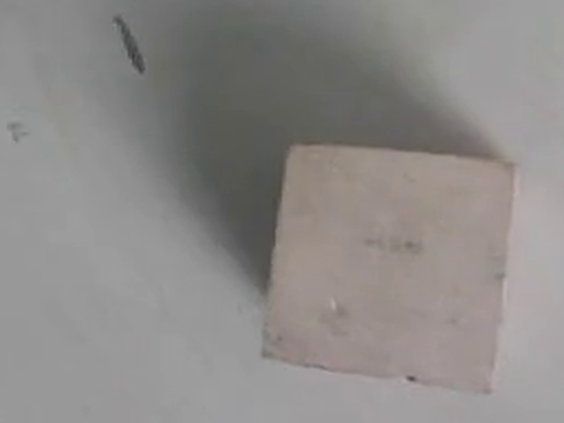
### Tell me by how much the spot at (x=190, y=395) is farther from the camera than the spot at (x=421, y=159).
Roughly 4.7cm.

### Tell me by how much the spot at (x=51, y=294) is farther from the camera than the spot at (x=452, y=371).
Roughly 6.1cm.

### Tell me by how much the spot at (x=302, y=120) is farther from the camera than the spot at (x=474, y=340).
Roughly 5.1cm.

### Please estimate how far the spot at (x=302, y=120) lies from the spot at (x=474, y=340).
Roughly 7.0cm.

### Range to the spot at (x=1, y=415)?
Roughly 23.9cm.

